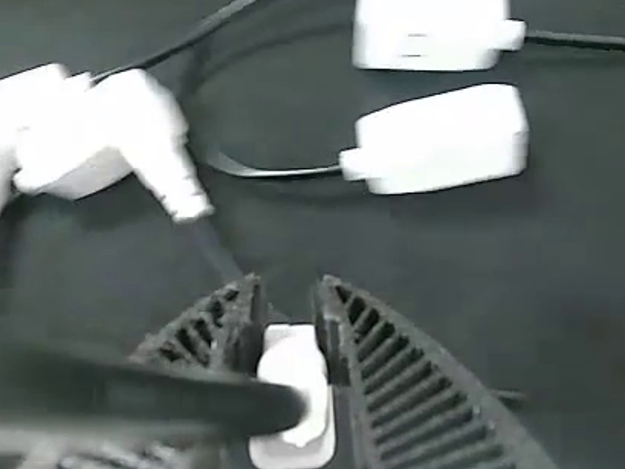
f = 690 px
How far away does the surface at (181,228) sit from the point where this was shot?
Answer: 10.0 in.
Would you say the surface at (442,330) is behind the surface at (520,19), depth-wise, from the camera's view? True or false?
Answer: False.
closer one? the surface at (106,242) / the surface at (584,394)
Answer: The surface at (584,394).
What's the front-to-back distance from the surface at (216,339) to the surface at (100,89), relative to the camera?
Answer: 5.2 in.
